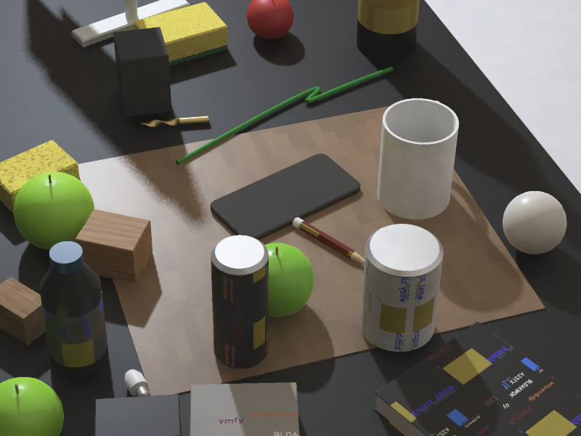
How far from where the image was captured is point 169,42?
166.3cm

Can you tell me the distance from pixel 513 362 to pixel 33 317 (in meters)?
0.466

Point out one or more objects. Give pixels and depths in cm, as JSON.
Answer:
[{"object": "block", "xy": [115, 245], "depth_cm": 136.4}]

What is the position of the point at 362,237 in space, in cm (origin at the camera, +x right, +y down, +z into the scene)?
(7.8, 2.1, 144.8)

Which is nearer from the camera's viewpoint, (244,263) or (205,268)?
(244,263)

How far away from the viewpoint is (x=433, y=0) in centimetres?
307.7

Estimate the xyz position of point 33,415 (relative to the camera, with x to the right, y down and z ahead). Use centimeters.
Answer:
(-22.5, 17.3, 117.8)

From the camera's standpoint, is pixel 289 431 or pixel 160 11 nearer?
pixel 289 431

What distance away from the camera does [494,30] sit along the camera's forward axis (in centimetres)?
298.8

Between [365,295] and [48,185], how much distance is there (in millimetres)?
351

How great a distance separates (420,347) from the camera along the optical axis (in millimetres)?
1321

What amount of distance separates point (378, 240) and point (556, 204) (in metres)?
0.230

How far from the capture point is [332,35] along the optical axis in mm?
1743

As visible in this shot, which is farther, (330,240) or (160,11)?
(160,11)

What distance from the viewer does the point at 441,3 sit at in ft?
10.058

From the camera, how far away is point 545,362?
1.316m

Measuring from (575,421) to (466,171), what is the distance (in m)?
0.393

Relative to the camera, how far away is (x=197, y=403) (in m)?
1.224
